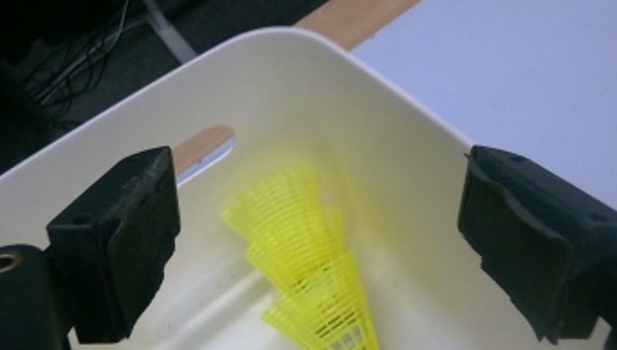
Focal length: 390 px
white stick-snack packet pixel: Not found.
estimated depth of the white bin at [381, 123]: 169 mm.
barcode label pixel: Barcode label not visible.
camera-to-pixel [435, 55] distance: 356 mm.
